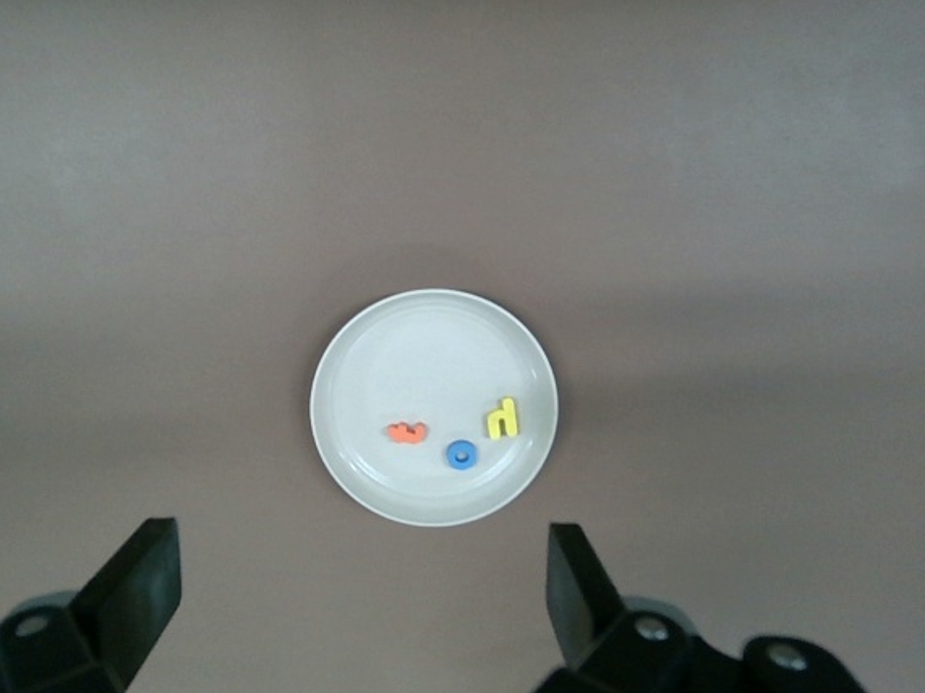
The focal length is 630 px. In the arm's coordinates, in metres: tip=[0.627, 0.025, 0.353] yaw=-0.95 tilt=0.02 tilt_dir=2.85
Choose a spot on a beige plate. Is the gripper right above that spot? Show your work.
Beige plate: pixel (375, 357)
Where the gripper would land: (400, 326)
Gap right in the image ≈ -0.021 m
Gap up in the image ≈ -0.026 m
Image right, in the arm's axes = (cos(yaw), sin(yaw)) = (cos(-0.95), sin(-0.95)) = (0.582, -0.813)
Image up, in the arm's axes = (-sin(yaw), cos(yaw)) = (0.813, 0.582)
Move = gap right · image right + gap up · image up = -0.021 · (0.582, -0.813) + (-0.026) · (0.813, 0.582) = (-0.033, 0.002) m
Goal = tip + move = (0.627, 0.025) + (-0.033, 0.002) = (0.594, 0.027) m
Distance to move = √((-0.033)² + 0.002²) = 0.033 m
Lined up (within 0.02 m)? 0.033 ≥ 0.02, so no
